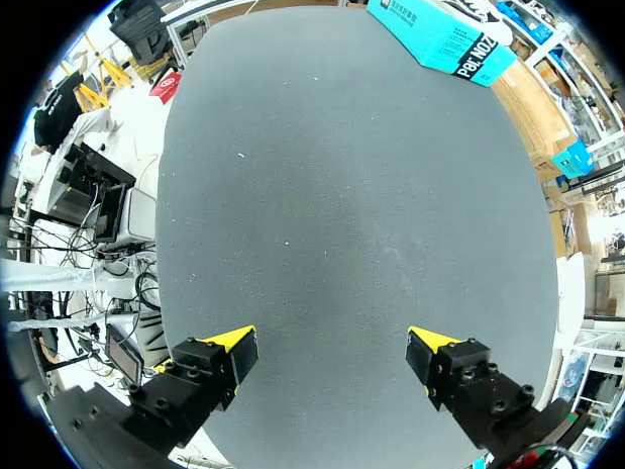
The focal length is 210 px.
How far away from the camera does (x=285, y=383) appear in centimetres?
17.8

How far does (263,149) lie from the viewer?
0.223m

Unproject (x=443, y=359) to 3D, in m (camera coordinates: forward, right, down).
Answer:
(0.061, 0.052, 0.049)

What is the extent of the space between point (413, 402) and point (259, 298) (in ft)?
0.725

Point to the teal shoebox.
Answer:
(441, 36)

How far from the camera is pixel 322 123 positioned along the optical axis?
232 mm

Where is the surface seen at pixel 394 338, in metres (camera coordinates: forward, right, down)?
(0.190, 0.084, 0.107)

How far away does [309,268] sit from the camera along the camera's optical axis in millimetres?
201

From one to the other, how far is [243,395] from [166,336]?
0.111m

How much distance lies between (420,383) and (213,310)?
247 mm

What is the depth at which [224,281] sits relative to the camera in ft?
0.641

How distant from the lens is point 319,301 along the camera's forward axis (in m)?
0.195

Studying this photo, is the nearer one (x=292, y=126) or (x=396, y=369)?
(x=396, y=369)

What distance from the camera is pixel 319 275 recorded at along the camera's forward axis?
0.200 meters

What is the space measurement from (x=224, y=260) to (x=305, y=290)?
0.283 feet

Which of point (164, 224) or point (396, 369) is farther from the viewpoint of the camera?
point (164, 224)

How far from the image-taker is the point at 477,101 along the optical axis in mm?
273

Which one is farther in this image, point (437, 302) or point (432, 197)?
point (432, 197)
